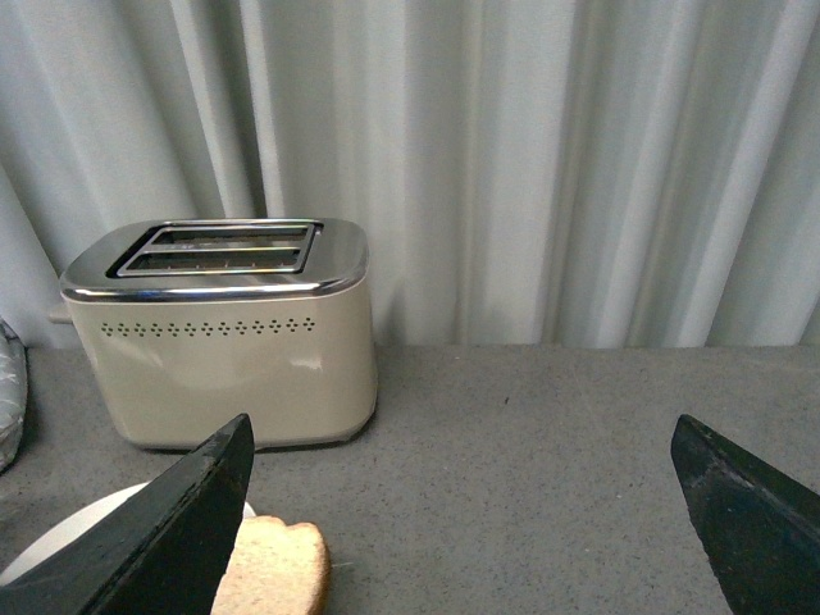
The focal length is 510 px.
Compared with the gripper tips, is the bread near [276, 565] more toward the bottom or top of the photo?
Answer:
Bottom.
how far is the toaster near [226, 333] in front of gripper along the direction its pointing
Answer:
About 269 mm.
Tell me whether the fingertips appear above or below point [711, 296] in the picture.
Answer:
Below.
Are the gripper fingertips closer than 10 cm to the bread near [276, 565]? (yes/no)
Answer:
No.
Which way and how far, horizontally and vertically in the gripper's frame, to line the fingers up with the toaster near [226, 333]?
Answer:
157 mm left, then 149 mm down.
